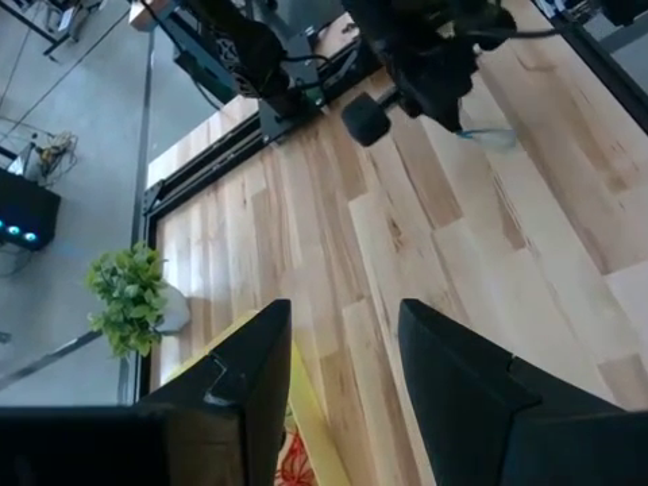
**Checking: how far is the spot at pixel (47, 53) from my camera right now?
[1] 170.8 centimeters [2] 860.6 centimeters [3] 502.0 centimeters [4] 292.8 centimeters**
[3]

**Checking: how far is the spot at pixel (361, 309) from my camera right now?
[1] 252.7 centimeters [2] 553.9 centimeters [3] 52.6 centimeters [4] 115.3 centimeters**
[3]

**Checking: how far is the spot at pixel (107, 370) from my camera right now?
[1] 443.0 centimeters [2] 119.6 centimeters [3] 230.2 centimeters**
[3]

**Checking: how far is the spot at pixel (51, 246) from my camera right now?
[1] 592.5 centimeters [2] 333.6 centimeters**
[2]

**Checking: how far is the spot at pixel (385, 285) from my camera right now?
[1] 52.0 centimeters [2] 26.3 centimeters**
[1]

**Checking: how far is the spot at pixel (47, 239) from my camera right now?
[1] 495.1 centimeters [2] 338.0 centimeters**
[2]

